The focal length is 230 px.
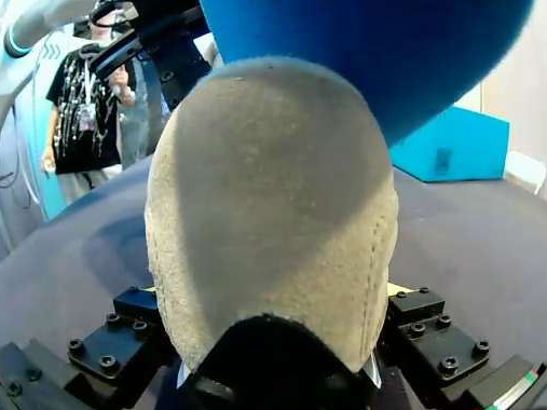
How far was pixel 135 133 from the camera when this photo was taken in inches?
76.92

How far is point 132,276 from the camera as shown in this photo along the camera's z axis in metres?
0.15

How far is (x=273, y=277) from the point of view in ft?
0.16

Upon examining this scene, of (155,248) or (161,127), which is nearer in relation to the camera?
(155,248)

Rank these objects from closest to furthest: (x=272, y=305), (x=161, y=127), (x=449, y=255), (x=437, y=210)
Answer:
(x=272, y=305), (x=449, y=255), (x=437, y=210), (x=161, y=127)

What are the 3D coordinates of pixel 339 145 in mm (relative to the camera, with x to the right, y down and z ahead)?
(15, -14, 51)

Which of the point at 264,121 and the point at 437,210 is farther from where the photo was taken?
the point at 437,210

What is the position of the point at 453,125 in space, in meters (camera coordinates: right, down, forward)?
(0.311, -0.134, 0.283)

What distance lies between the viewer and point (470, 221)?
197 mm

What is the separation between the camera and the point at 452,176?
1.059 ft

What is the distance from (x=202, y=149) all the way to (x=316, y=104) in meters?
0.03

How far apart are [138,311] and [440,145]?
0.43 m

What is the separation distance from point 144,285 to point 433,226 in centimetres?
28.1

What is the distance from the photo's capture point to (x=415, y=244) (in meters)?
0.18

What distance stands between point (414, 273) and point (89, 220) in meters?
0.39

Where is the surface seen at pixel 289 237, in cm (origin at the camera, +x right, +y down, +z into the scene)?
(0.4, 0.7, 4.9)

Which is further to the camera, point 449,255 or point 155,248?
point 449,255

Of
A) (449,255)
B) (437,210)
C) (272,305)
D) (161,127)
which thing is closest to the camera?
(272,305)

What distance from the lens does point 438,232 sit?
0.19 meters

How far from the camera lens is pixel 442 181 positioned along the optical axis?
326 millimetres

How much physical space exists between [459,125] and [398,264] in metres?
0.32

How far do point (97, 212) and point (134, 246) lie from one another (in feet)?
0.50

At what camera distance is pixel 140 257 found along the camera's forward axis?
179mm
